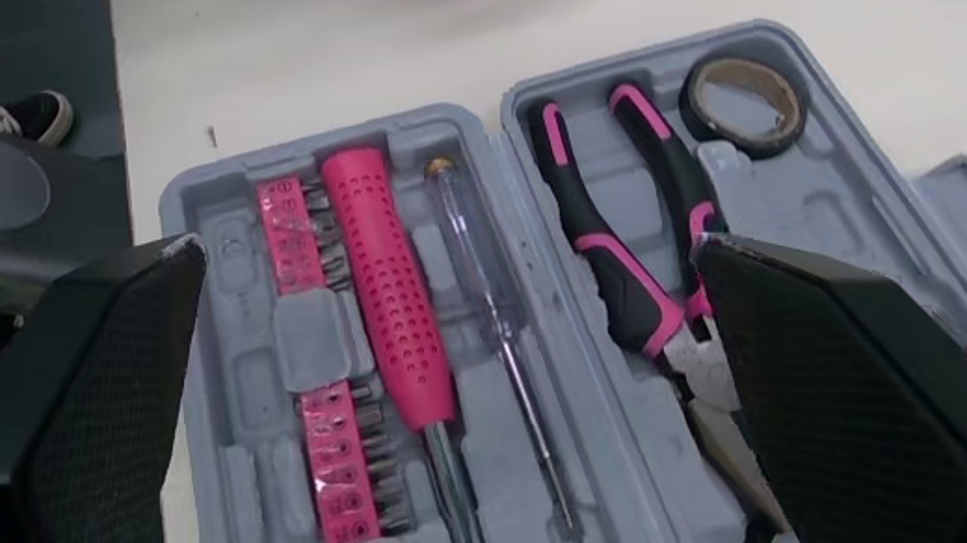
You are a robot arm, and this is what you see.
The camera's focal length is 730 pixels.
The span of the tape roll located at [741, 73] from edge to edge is 44 millimetres.
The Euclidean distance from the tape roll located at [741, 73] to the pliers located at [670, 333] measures 113 millimetres.
